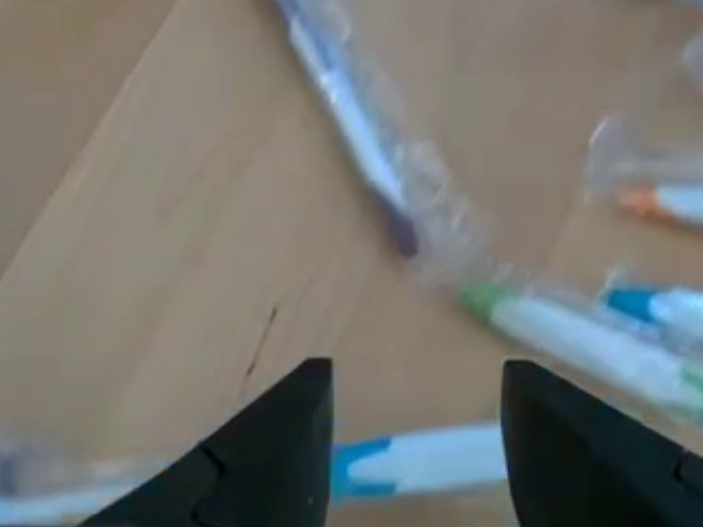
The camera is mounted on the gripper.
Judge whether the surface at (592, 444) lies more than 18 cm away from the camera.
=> no
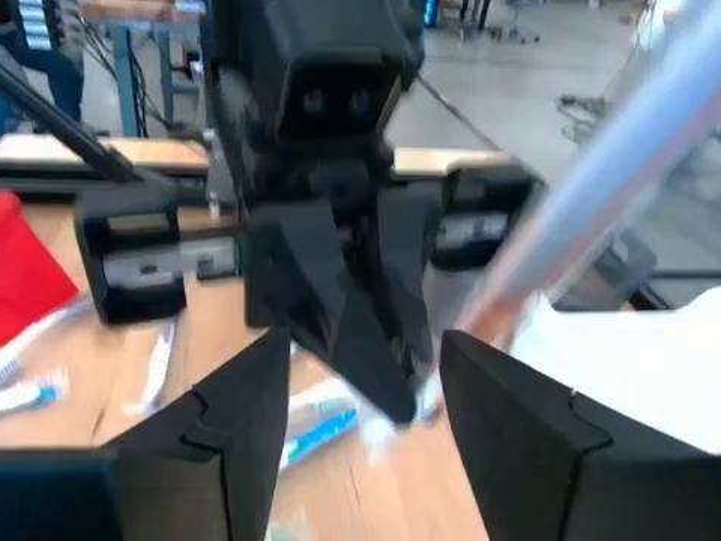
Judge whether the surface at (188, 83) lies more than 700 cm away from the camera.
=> no
